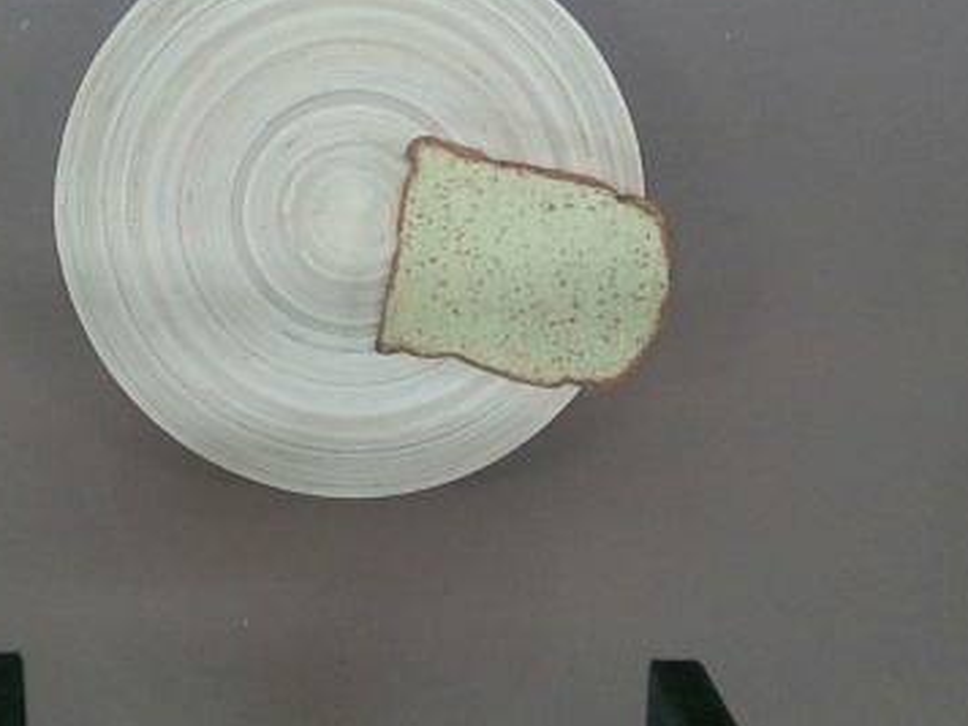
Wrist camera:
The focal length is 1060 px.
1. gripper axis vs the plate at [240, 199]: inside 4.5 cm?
No.
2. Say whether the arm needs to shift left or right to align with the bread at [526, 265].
right
